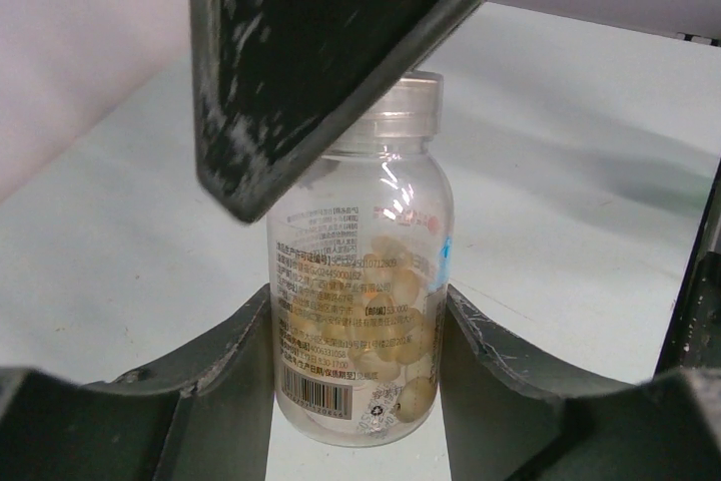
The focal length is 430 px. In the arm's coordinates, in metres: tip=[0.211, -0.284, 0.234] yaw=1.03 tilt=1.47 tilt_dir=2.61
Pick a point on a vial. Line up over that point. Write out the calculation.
Vial: at (361, 220)
Where the gripper would land: (363, 296)
Gap right in the picture ≈ 0.007 m
Gap up in the picture ≈ -0.009 m, after correcting for the viewing angle (in raw pixels, the point is above the landing spot)
Picture right, in the arm's axes = (cos(yaw), sin(yaw)) = (cos(1.03), sin(1.03)) = (0.515, 0.857)
Picture up, in the arm's axes = (-sin(yaw), cos(yaw)) = (-0.857, 0.515)
Move = gap right · picture right + gap up · picture up = 0.007 · (0.515, 0.857) + (-0.009) · (-0.857, 0.515) = (0.011, 0.001) m
New position = tip + move = (0.211, -0.284) + (0.011, 0.001) = (0.222, -0.283) m
Distance to move = √(0.011² + 0.001²) = 0.011 m
Lined up already (within 0.02 m)? 0.011 < 0.02, so yes
